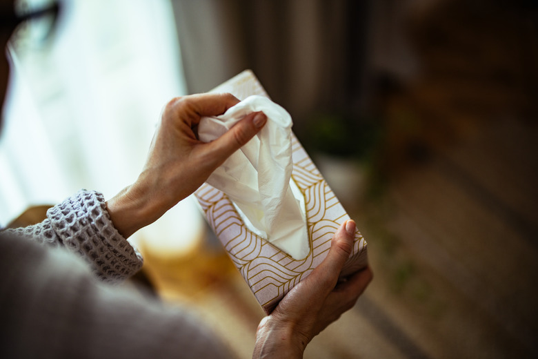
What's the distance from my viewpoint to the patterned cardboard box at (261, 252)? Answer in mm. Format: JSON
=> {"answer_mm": 476}
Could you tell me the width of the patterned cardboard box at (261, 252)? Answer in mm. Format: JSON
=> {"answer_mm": 118}
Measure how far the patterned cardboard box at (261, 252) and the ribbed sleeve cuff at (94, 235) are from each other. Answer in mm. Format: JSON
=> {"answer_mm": 147}
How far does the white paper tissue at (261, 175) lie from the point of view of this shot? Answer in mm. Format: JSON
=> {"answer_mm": 462}
